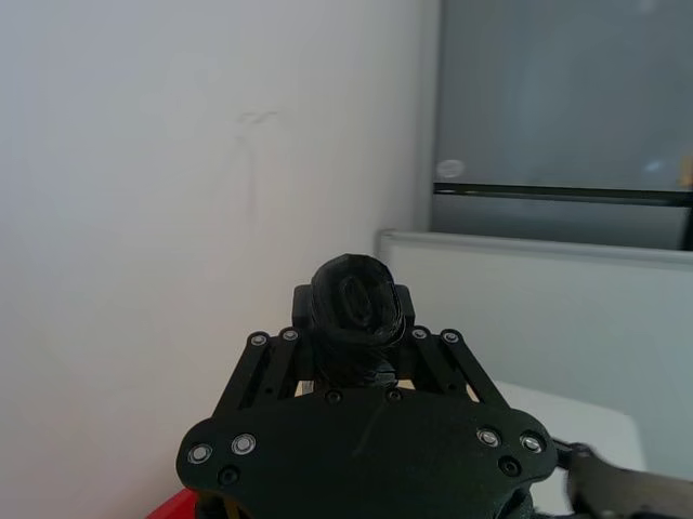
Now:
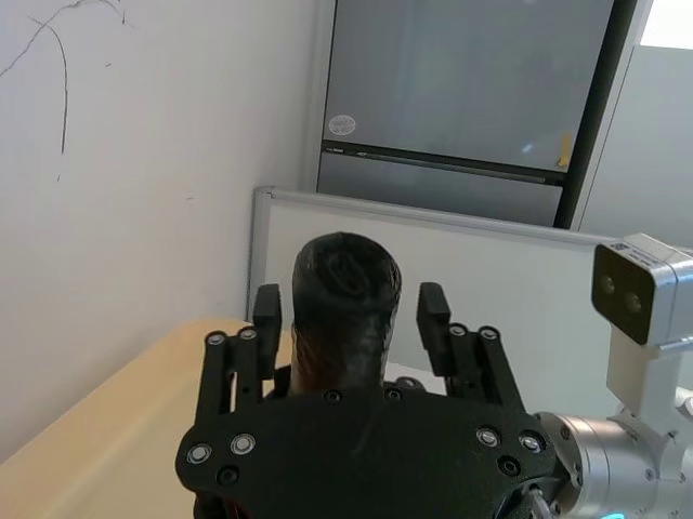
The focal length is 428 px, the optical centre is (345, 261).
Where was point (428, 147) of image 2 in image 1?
[537, 181]
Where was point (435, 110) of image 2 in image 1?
[542, 146]
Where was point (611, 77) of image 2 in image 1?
out of view
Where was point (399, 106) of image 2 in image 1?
[505, 146]
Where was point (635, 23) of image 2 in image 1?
out of view
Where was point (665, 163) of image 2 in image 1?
out of view
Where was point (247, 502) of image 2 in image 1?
on the gripper
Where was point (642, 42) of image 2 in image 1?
out of view
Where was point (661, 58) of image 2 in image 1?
out of view
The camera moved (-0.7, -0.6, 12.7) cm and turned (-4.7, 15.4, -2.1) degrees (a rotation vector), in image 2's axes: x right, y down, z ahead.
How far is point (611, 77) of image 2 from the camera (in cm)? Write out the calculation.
In image 1: out of view, so can't triangulate
Depth ≈ 107.3 cm
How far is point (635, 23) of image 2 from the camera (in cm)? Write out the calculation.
In image 1: out of view, so can't triangulate
Depth ≈ 101.5 cm
